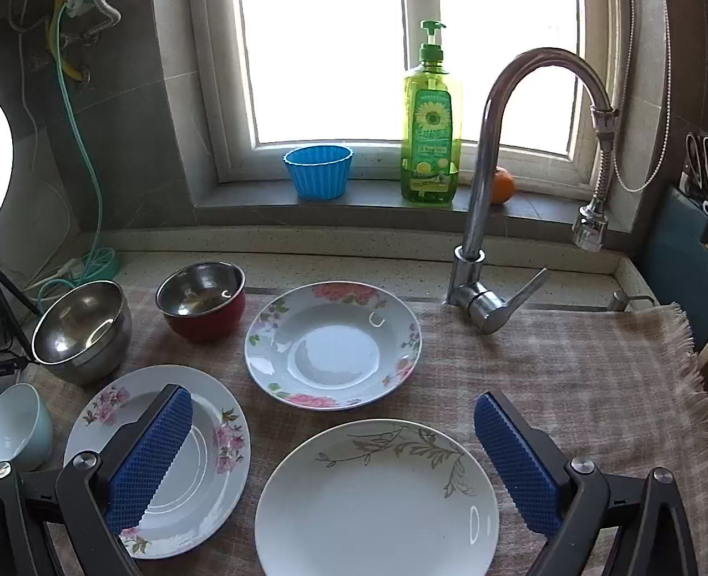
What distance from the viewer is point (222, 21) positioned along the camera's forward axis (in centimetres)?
43.6

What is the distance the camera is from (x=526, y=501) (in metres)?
0.07

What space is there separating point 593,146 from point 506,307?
0.47 meters

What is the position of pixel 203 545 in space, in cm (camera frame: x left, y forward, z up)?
(11.8, 20.0, -21.0)

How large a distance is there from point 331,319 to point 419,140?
282 millimetres

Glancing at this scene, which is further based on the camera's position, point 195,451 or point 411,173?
point 411,173

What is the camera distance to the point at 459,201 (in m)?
0.53

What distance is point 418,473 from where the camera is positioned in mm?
255

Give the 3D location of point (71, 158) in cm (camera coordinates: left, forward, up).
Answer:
(58.0, 49.1, 27.6)

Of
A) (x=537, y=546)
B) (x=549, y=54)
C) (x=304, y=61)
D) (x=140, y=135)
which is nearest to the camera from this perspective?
(x=537, y=546)

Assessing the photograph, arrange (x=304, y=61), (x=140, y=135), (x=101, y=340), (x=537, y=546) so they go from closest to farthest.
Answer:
(x=537, y=546) → (x=101, y=340) → (x=140, y=135) → (x=304, y=61)

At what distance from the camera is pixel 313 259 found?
561mm

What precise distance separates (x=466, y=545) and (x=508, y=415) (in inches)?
7.44

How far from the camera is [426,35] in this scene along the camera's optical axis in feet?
1.44

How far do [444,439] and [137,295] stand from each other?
0.47 metres

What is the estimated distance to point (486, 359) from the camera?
35.1cm

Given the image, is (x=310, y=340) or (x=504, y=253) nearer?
(x=310, y=340)

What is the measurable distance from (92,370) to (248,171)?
47.1cm

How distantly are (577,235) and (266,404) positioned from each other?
1.415 ft

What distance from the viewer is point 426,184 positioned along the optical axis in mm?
499

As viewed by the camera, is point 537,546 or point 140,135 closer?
point 537,546

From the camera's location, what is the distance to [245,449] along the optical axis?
25.1 cm

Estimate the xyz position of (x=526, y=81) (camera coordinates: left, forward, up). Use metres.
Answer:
(-0.337, 0.508, 0.392)
